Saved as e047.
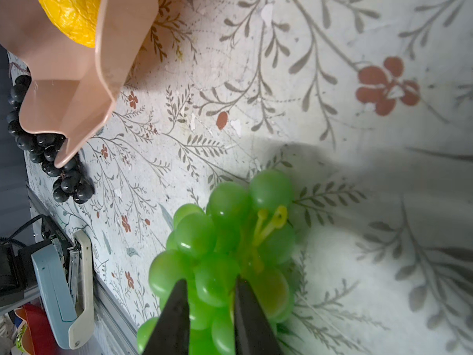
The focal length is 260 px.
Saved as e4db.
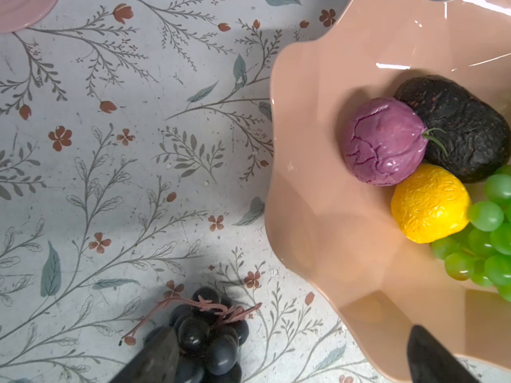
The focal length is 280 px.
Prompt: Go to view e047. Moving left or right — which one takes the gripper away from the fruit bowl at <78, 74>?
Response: Right

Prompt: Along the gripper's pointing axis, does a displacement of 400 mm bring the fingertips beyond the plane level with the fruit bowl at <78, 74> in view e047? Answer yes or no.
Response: Yes

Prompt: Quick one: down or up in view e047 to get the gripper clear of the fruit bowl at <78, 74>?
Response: Down

